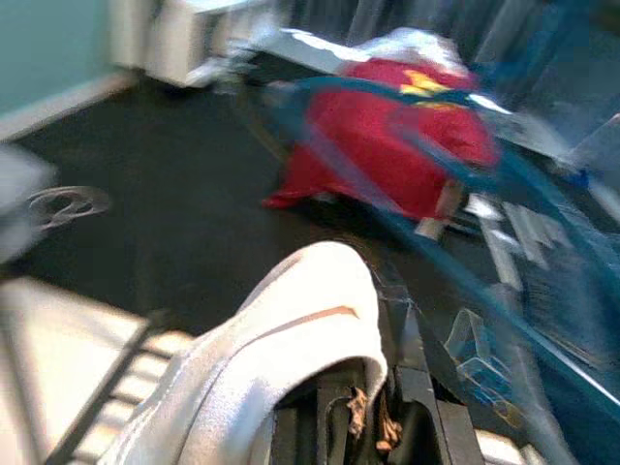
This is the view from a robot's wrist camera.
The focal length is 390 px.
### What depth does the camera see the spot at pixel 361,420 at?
0.066 m

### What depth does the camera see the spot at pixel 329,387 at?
0.067 m

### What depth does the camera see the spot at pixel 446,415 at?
0.067 m

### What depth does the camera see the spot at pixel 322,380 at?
0.067 m

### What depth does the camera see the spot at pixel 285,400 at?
0.066 m

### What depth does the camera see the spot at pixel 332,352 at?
0.068 m

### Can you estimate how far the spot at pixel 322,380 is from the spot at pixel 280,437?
0.012 m

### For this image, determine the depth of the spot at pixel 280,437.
0.066 m

